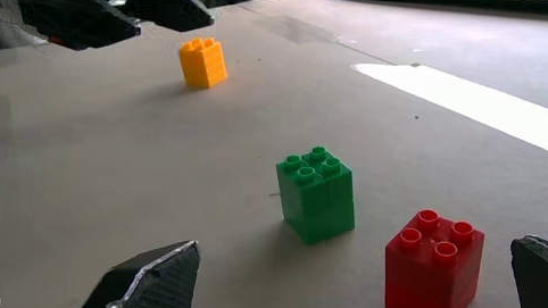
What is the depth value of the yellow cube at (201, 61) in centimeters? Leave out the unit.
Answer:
43.5
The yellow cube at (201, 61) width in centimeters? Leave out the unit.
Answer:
4.3
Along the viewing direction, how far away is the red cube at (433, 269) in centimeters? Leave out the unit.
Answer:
17.4
